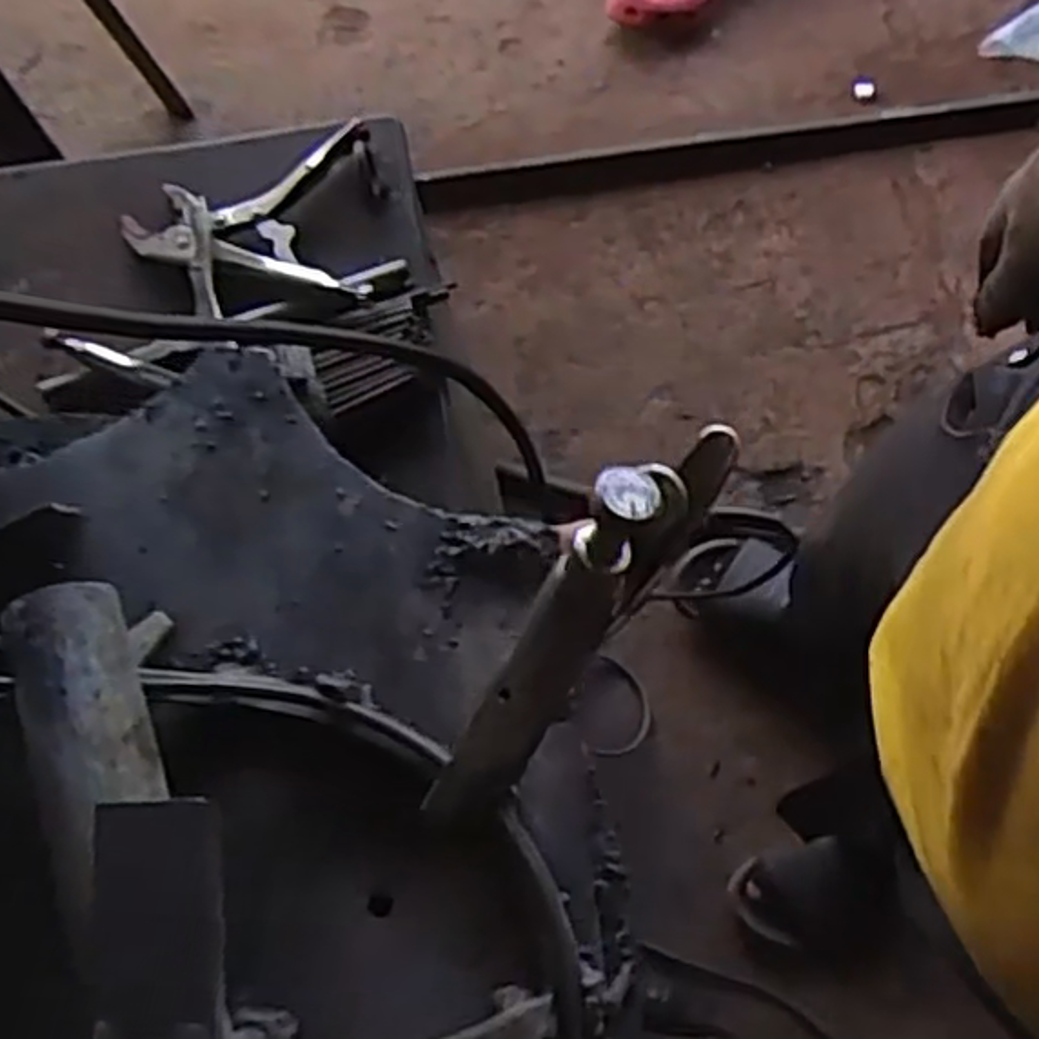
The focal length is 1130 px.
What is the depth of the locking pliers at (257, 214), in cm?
75.9
